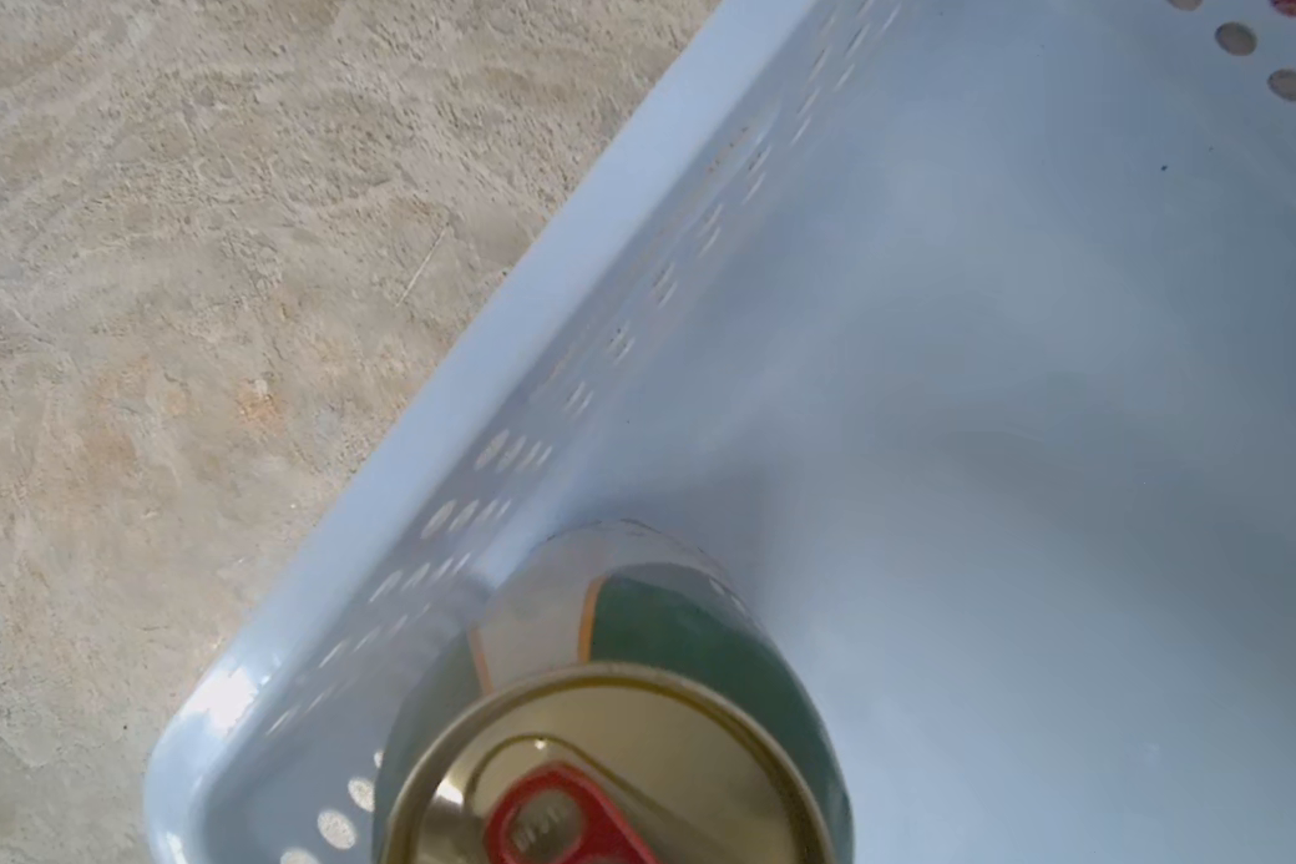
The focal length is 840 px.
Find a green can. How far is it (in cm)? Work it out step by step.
Location: (616, 822)
Endpoints: (377, 831), (850, 838)
Size in the image = sqrt((850 - 377)**2 + (838 - 831)**2) = 473 px
Actual size ~ 5.7 cm
Distance = focal length * actual size / size in the image = 840 * 5.7 / 473 = 10.1 cm
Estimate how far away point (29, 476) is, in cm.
22.6
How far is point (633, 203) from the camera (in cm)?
13.2
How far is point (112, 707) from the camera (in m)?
0.225
